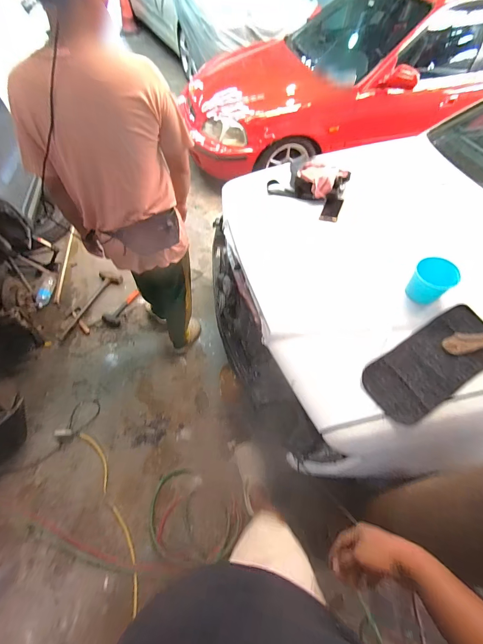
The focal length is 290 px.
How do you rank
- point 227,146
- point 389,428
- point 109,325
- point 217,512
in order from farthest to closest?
point 227,146 → point 109,325 → point 217,512 → point 389,428

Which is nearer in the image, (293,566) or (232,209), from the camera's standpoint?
(293,566)

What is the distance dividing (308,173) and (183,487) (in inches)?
59.92

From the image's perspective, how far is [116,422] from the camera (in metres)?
1.46

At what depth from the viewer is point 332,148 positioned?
7.725 feet

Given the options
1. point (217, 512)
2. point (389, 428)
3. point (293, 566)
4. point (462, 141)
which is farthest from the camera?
point (462, 141)

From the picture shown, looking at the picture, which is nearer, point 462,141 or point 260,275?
point 260,275

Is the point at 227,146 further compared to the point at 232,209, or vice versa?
the point at 227,146

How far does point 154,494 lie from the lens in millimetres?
1288

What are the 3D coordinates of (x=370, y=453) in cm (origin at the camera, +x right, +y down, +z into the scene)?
(36.6, 37.2, 83.3)

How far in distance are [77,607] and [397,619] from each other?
122.2 centimetres

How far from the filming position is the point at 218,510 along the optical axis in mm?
1264

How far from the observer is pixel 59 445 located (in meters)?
1.35

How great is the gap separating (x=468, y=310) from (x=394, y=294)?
0.735 feet

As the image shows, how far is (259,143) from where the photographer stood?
233.8cm

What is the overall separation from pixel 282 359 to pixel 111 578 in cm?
111.4

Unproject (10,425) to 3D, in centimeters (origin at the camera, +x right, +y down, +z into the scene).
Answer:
(-99.1, 44.0, 120.5)

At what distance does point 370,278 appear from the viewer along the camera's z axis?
1035mm

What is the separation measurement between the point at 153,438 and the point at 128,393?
28.5cm

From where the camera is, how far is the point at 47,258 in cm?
199.7

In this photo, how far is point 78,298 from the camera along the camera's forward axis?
6.513 ft

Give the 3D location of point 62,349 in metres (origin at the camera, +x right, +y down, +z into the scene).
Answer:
(-1.079, 0.163, 1.695)

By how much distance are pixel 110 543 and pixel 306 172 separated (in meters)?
1.77
